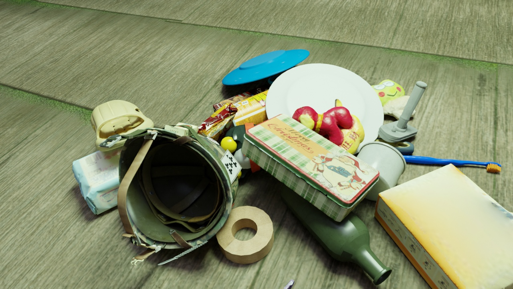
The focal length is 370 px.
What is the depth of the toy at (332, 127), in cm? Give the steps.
Edges: (296, 109), (358, 146)
True size ≈ 13.3 cm
Size in pixels = √((358 - 296)² + (146 - 109)²) = 72 px
Distance = focal length × true size / size in pixels = 370 × 13.3 / 72 = 68.3 cm
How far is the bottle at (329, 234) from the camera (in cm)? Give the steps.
Edges: (283, 185), (381, 283)
True size ≈ 21.7 cm
Size in pixels = √((381 - 283)² + (283 - 185)²) = 139 px
Distance = focal length × true size / size in pixels = 370 × 21.7 / 139 = 57.8 cm
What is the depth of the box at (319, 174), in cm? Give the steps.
Edges: (256, 125), (361, 200)
True size ≈ 20.9 cm
Size in pixels = √((361 - 256)² + (200 - 125)²) = 129 px
Distance = focal length × true size / size in pixels = 370 × 20.9 / 129 = 59.9 cm
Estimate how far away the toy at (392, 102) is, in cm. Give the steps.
Edges: (381, 81), (398, 119)
True size ≈ 9.1 cm
Size in pixels = √((398 - 381)² + (119 - 81)²) = 42 px
Distance = focal length × true size / size in pixels = 370 × 9.1 / 42 = 80.2 cm
